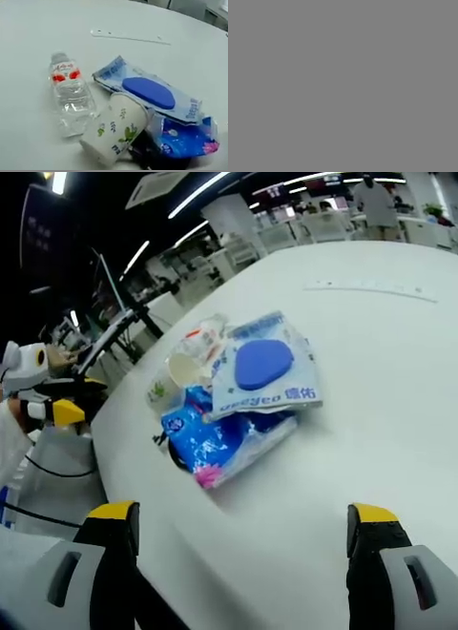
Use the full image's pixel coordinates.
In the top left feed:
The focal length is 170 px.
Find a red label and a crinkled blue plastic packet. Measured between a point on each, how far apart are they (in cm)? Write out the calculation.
Red label: pixel (65, 76), depth: about 25.5 cm
Crinkled blue plastic packet: pixel (184, 136), depth: about 26.1 cm
Offset in the image plane: about 21.7 cm
Depth offset = 26.1 - 25.5 = 0.6 cm
Distance = sqrt(offset in the image plane^2 + depth offset^2) = sqrt(21.7^2 + 0.6^2) = 21.7 cm
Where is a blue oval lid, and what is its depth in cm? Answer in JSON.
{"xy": [149, 94], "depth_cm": 30.8}
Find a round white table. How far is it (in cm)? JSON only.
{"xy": [6, 155], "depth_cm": 20.8}
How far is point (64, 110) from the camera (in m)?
0.249
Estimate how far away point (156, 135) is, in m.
0.232
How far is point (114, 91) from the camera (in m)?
0.303
